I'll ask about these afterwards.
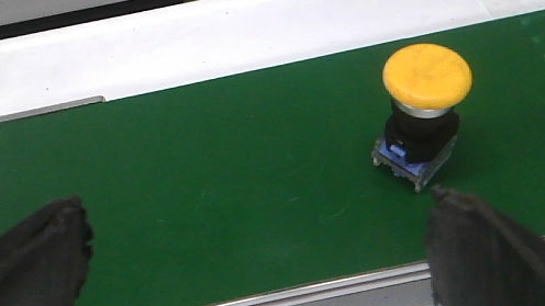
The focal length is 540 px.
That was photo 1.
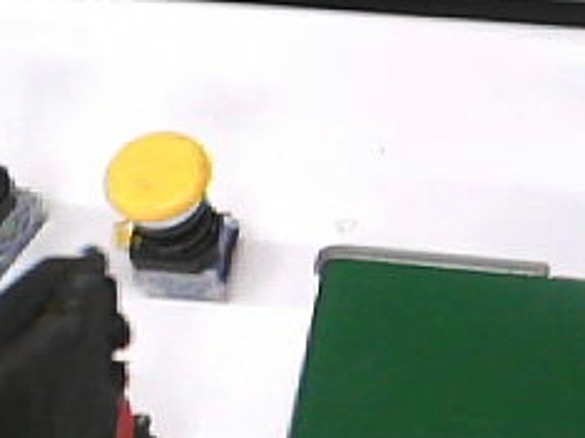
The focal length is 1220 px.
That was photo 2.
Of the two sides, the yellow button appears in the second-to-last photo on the right.
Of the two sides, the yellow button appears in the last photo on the left.
